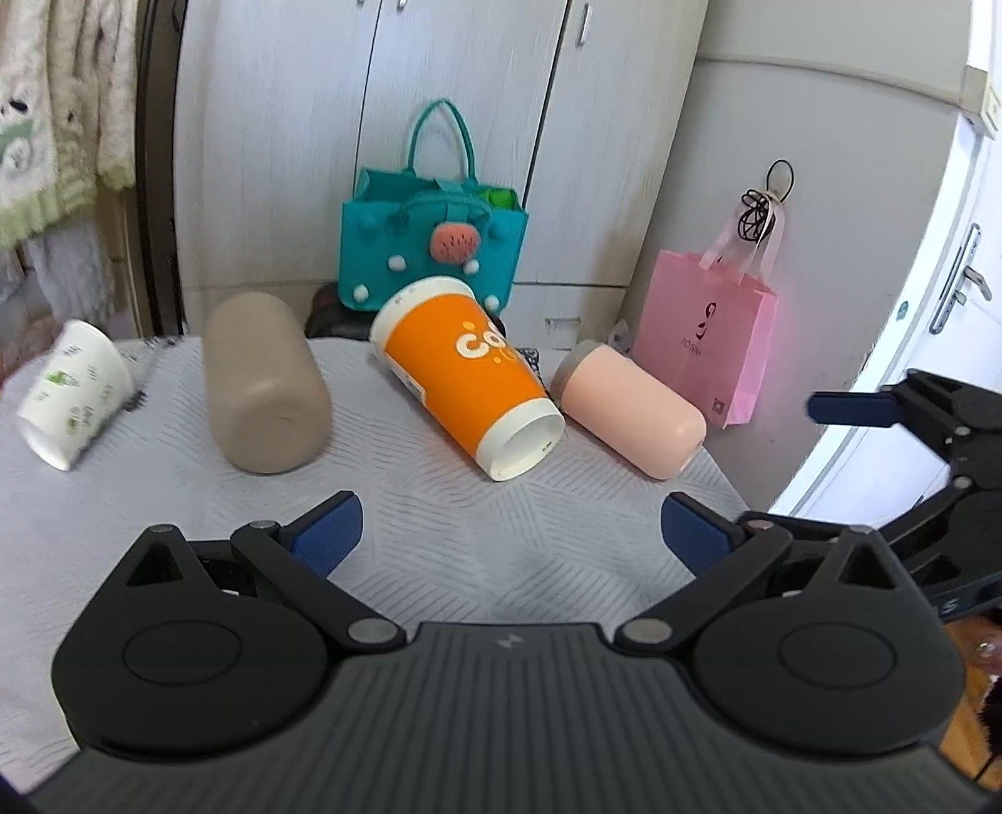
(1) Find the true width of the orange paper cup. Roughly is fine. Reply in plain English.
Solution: The orange paper cup is approximately 3 inches in width.
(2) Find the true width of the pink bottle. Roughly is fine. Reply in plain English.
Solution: The pink bottle is approximately 2 inches in width.
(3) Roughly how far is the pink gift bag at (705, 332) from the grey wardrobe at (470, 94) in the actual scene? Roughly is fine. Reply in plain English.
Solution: The pink gift bag at (705, 332) and the grey wardrobe are 24 inches apart.
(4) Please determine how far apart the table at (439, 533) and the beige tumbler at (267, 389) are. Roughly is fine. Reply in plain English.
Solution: The distance from the table to the beige tumbler is 5 inches.
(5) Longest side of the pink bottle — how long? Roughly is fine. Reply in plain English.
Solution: Taking its longest dimension, the pink bottle measures about 5 inches.
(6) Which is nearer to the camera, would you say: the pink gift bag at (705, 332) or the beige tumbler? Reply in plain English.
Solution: Checking the pink gift bag at (705, 332) against the beige tumbler, the one with less depth is the beige tumbler.
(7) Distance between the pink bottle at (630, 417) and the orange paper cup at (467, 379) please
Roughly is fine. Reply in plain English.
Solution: The real-world distance between the pink bottle and the orange paper cup is approximately 5 inches.
